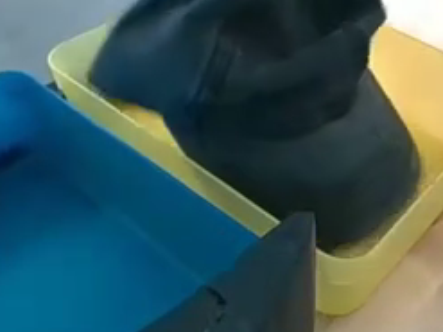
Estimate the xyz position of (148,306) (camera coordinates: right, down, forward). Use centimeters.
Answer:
(-3.8, 7.6, 33.9)

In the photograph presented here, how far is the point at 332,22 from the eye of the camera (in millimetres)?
269

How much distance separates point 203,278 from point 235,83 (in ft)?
0.42

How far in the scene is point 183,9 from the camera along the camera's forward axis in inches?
10.38

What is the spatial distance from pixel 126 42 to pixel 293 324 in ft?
0.74

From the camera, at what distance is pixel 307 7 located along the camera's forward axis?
0.864 ft

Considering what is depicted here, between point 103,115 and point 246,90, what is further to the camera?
point 103,115

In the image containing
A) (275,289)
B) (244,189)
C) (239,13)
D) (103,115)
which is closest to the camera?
(275,289)

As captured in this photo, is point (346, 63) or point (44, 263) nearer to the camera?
point (346, 63)

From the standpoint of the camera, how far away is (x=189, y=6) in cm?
26.2

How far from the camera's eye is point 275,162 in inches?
11.80

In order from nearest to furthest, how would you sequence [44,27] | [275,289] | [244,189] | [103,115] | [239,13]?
[275,289] < [239,13] < [244,189] < [103,115] < [44,27]

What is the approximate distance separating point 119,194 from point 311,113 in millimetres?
141

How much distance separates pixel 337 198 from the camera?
0.31m

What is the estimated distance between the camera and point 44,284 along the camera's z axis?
35.7 centimetres

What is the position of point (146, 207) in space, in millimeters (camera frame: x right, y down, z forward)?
(-41, 23, 355)

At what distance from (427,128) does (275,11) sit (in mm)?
197

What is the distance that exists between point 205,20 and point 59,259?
0.18m

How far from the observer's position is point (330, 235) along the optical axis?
329mm

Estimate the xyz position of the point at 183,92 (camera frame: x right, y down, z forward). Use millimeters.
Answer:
(-16, -33, 272)

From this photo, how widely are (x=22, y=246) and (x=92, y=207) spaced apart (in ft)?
0.14

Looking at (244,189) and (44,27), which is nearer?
(244,189)

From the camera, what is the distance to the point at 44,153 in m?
0.42
